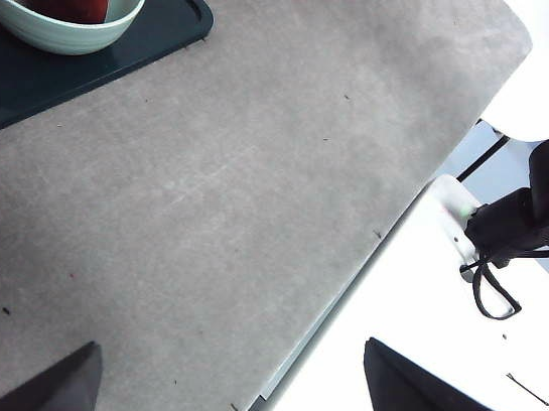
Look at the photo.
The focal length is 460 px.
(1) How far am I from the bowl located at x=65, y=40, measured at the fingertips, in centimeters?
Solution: About 28.3 cm.
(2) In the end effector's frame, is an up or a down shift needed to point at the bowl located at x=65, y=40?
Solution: Up.
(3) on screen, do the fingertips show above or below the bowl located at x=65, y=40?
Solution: Below.
